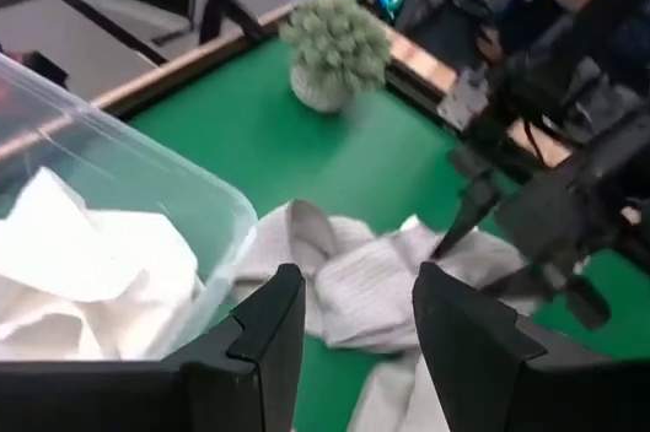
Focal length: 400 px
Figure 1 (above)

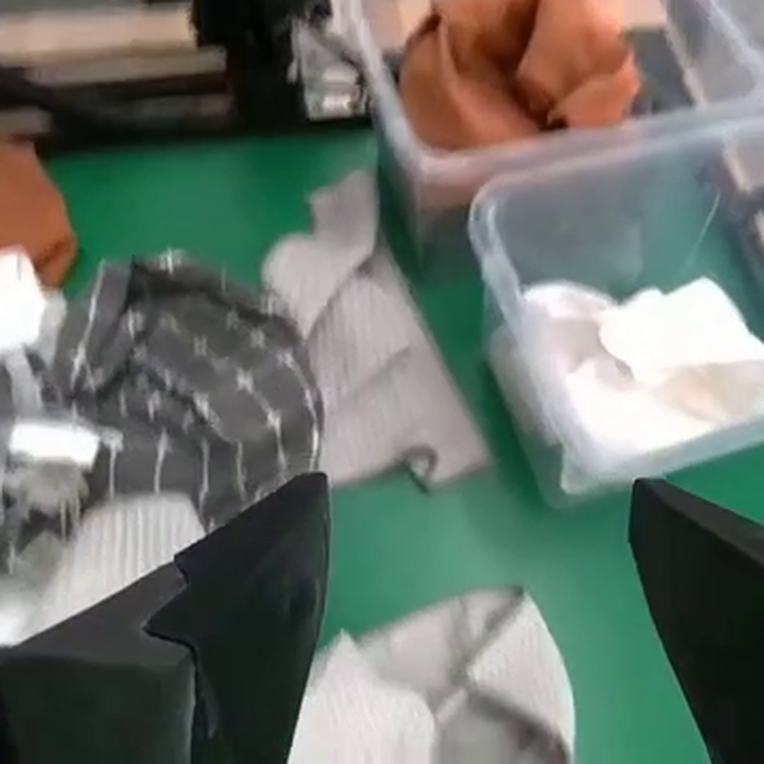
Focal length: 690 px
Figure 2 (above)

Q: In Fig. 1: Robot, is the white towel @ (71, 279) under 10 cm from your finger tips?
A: no
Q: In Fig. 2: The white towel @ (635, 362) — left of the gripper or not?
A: no
